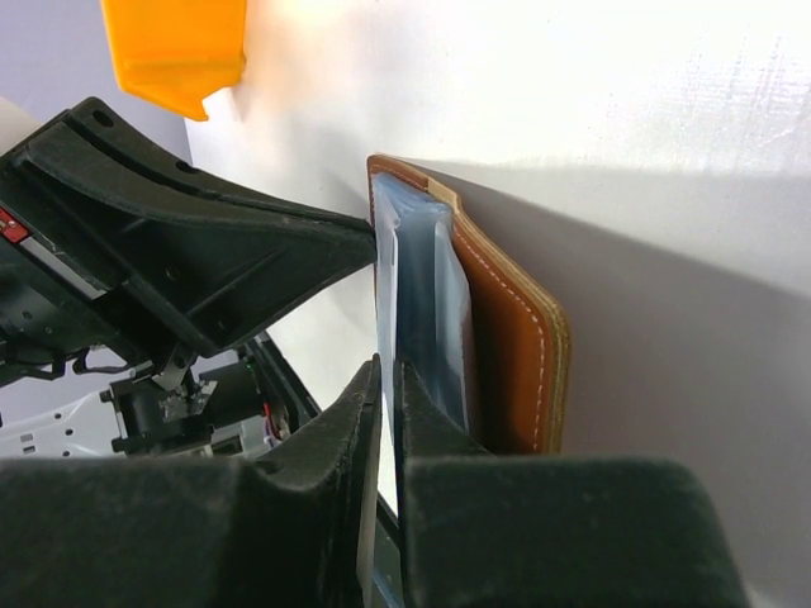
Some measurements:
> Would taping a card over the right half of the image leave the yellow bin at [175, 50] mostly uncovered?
Yes.
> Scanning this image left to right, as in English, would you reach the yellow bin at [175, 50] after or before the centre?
Before.
